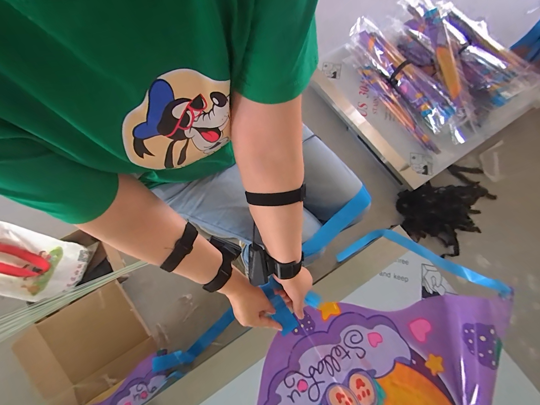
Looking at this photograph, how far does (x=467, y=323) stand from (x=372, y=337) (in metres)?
0.19

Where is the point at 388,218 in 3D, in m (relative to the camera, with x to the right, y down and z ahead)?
(0.530, 0.073, 1.046)

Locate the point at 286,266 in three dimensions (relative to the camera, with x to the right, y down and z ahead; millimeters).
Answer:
(28, 109, 399)

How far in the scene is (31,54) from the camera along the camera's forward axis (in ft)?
0.49

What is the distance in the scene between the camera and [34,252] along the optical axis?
0.83 metres

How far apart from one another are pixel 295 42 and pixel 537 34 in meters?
1.57

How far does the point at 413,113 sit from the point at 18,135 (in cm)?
120.4

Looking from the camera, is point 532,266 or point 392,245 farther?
point 532,266

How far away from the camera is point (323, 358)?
0.47m

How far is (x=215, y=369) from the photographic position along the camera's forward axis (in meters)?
0.59

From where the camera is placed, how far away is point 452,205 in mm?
970

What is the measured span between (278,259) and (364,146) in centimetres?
87.4

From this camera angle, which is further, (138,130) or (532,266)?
(532,266)

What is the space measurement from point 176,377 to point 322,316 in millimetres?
565

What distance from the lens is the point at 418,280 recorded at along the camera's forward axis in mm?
512

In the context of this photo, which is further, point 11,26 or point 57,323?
point 57,323

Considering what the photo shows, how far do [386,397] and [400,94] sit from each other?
108.1 centimetres

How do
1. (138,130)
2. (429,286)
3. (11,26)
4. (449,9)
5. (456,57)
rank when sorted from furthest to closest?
(449,9), (456,57), (429,286), (138,130), (11,26)

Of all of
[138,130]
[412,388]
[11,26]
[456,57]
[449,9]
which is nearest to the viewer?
[11,26]

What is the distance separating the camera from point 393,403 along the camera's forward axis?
1.453 ft

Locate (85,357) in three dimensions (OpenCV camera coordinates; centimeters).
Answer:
(-66.4, 55.7, 84.1)

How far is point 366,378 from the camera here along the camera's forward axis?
1.500 feet

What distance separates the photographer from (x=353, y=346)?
47.6 cm
